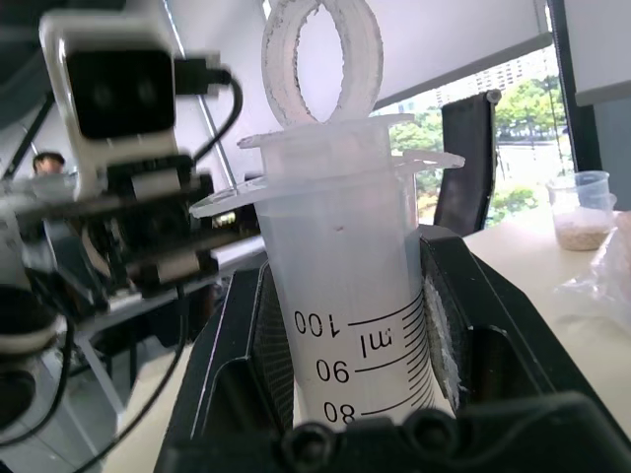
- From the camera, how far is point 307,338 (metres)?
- Roughly 0.082m from the viewpoint.
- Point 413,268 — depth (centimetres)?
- It's 8.2cm away.
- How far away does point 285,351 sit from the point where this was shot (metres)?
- About 0.084m.
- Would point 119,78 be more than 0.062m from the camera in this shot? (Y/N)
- Y
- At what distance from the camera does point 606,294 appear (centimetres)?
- The camera is 33.1cm from point 606,294.
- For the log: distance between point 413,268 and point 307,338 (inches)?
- I'd say 1.1in.
